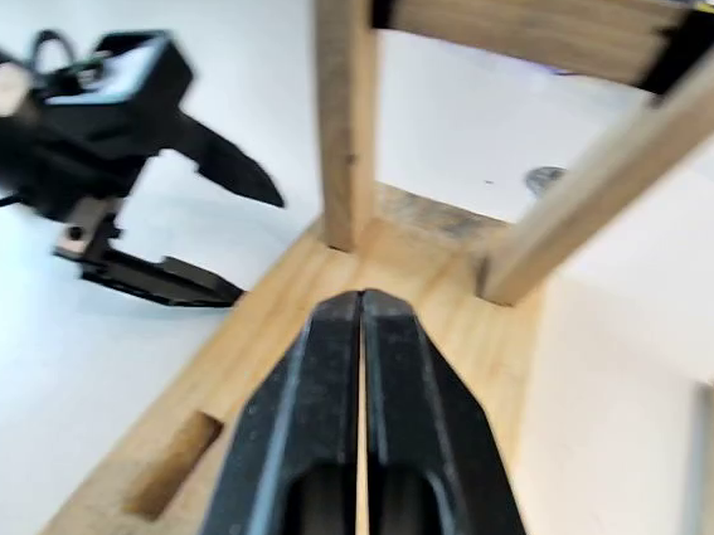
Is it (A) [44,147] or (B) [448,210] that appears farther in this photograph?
(B) [448,210]

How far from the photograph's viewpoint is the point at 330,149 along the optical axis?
177mm

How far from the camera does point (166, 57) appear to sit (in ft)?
0.501

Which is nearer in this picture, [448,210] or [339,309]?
[339,309]

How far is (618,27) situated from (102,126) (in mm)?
178

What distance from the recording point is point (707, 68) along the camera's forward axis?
108mm

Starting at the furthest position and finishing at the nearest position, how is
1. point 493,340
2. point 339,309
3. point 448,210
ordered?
point 448,210
point 493,340
point 339,309

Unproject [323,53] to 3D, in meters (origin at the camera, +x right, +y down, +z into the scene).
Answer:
(-0.013, -0.083, 0.154)

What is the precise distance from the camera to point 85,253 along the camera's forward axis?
16.8cm

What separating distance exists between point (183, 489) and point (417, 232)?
167 mm

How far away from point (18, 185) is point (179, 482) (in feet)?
0.473

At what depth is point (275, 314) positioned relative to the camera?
184mm

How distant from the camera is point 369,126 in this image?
0.181 m

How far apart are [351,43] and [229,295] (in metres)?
0.134

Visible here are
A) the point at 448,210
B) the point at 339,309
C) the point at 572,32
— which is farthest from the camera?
the point at 448,210

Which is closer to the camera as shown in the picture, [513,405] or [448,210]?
[513,405]

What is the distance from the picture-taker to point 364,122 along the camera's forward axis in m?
0.174

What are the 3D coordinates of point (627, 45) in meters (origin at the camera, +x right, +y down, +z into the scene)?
(0.081, -0.067, 0.120)

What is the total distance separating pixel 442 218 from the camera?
232mm

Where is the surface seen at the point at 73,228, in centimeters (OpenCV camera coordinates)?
(-12.6, -1.7, 16.9)

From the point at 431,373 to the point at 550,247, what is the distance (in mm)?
118

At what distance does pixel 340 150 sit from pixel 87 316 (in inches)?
6.29

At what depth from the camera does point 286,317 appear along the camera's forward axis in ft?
0.598
